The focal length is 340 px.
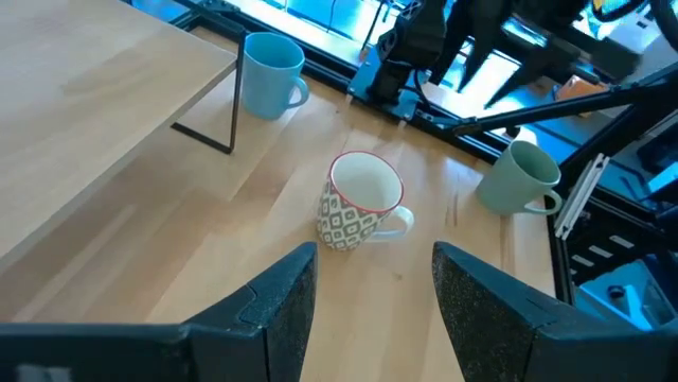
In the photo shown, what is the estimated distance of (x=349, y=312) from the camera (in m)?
0.390

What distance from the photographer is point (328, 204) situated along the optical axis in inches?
14.92

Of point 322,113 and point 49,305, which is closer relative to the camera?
point 49,305

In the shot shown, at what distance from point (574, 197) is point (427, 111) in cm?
29.6

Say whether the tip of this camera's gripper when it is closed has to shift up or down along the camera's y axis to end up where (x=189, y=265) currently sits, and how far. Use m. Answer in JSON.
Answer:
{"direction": "down", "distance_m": 0.057}

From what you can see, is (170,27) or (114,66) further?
(170,27)

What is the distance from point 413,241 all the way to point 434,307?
3.69 inches

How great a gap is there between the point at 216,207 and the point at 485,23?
0.354m

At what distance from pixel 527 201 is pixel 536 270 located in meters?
0.107

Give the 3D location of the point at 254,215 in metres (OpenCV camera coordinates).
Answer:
(-0.109, 0.026, 0.428)

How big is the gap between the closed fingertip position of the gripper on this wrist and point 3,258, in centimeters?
21.8

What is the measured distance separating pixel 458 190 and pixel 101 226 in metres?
0.502

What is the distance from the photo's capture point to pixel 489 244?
524mm

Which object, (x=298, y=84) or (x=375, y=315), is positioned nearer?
(x=375, y=315)

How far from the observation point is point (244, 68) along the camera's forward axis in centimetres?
47.1

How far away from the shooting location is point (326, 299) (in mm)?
391

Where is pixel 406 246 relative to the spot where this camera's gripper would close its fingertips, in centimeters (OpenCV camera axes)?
(7.8, 5.2, 36.3)

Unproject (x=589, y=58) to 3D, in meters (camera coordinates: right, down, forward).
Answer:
(0.208, -0.114, 0.285)

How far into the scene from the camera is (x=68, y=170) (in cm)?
23.3

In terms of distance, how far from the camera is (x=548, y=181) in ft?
1.707

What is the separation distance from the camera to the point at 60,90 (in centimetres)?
27.0

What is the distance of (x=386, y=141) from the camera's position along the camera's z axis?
596 mm

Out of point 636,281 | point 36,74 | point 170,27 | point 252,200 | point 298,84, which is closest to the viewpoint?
point 36,74

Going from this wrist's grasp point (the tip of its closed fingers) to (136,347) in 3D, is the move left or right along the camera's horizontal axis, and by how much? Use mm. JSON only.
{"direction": "left", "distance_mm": 31}

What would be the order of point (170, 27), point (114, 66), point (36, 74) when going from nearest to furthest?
point (36, 74)
point (114, 66)
point (170, 27)

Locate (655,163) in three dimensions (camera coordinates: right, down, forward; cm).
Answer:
(258.1, -25.5, 279.6)

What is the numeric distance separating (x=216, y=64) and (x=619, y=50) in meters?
0.359
